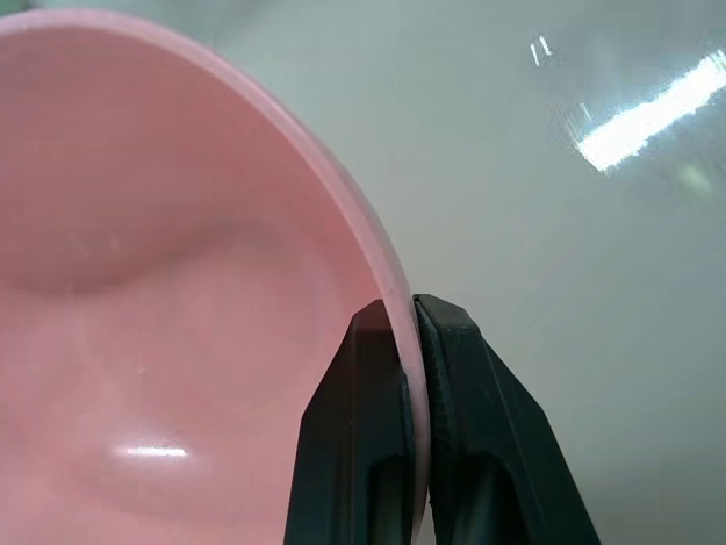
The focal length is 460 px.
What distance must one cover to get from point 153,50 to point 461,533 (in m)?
0.08

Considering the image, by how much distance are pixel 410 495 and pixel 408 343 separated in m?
0.02

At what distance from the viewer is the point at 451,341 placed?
0.07 meters

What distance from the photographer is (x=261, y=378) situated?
129 mm

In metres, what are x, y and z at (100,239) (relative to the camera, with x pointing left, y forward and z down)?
(0.073, 0.126, -0.009)

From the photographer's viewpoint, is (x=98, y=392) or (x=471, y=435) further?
(x=98, y=392)

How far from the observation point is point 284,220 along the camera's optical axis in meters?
0.11

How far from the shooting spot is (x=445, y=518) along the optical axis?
6.5 centimetres

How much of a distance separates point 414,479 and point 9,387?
0.14m

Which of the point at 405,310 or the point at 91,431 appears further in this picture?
the point at 91,431

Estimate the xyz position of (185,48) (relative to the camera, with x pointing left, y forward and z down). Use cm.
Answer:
(2.6, 6.6, -3.3)

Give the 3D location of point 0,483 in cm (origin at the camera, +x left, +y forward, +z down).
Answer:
(10.9, 13.5, 6.4)

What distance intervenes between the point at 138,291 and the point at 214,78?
8.5 centimetres

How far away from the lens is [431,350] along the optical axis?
71mm

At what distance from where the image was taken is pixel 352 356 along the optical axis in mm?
70

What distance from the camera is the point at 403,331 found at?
0.07 m

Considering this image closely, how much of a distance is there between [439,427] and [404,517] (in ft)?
0.04

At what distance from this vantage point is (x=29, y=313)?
136 millimetres

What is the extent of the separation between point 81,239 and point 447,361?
4.32 inches

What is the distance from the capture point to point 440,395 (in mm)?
66

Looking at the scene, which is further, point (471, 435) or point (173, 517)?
point (173, 517)
